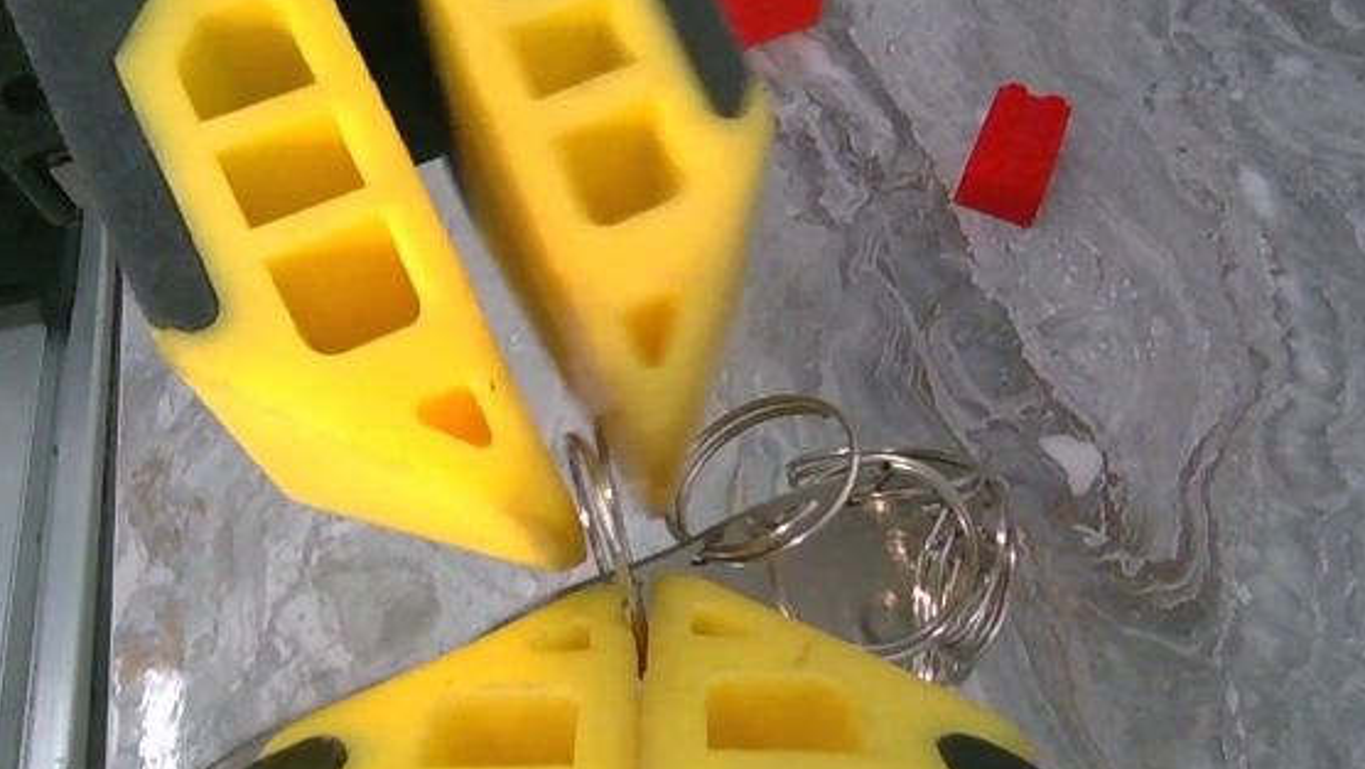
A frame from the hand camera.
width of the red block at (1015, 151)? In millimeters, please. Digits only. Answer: 31
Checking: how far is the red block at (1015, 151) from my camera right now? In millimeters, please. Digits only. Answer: 382
